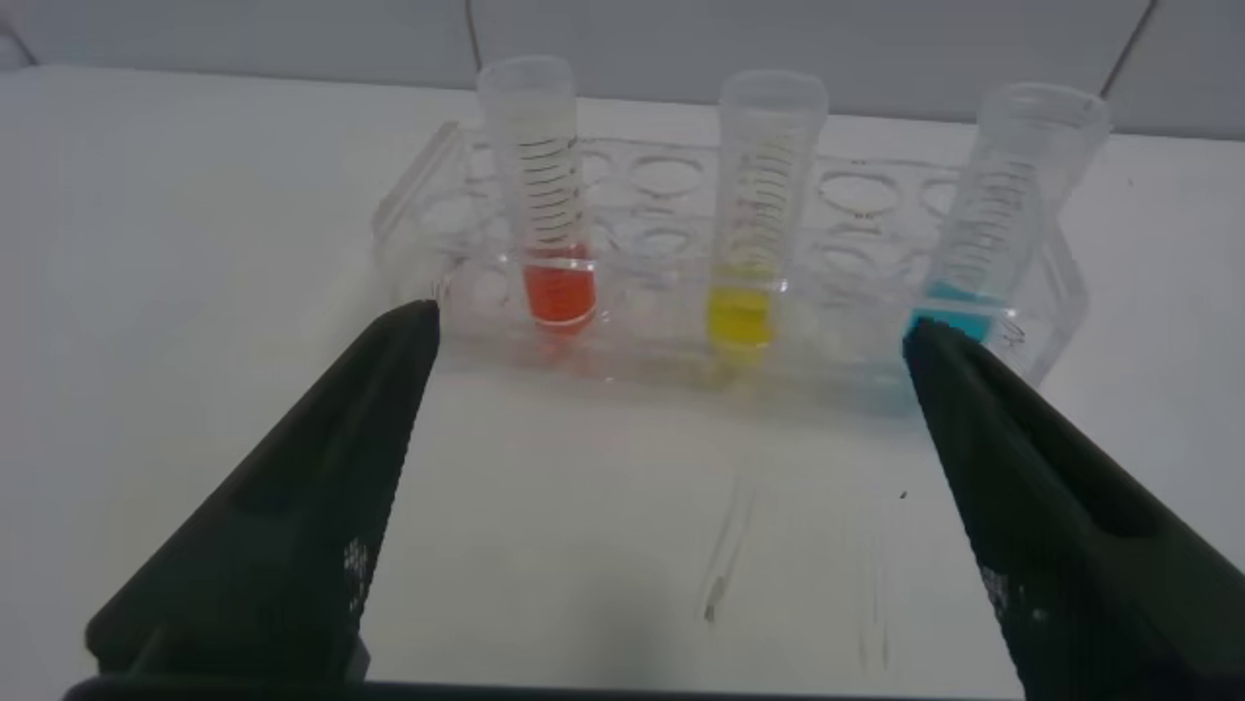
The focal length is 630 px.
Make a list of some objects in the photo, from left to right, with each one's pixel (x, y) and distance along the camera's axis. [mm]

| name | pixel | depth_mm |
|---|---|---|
| tube with red liquid | [528, 104] | 188 |
| tube with blue liquid | [1033, 145] | 170 |

